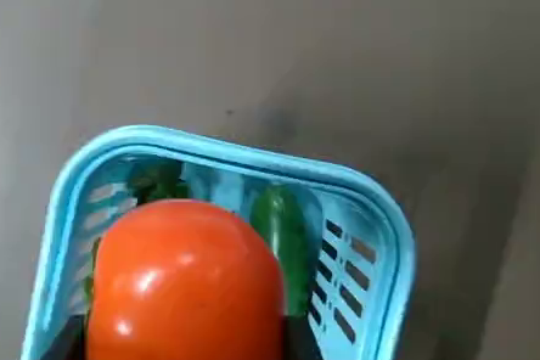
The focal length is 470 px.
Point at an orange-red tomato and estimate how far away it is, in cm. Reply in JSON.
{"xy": [184, 341], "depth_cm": 12.0}
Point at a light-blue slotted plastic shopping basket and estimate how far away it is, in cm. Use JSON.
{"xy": [365, 268], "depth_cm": 28.6}
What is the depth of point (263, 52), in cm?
38.9
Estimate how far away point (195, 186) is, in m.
0.40
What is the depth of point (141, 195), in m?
0.38
